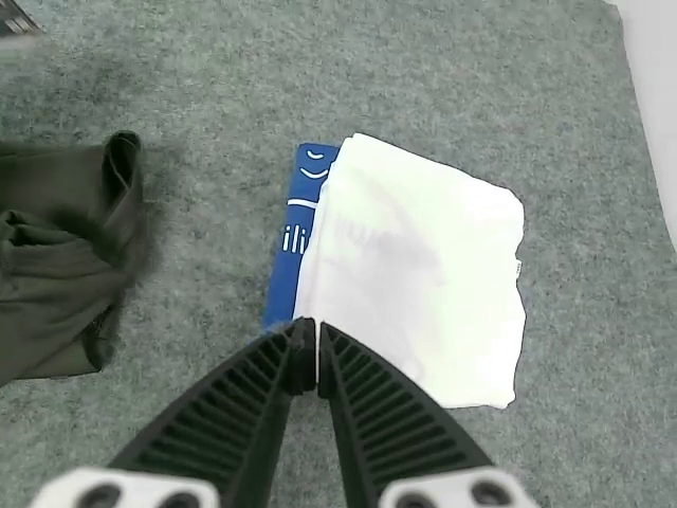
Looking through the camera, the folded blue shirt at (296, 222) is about 32.8 cm away.
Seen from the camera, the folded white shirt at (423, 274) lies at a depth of 30.7 cm.
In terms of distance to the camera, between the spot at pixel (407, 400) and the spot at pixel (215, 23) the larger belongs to the spot at pixel (215, 23).
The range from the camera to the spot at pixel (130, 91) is 34.0 cm.
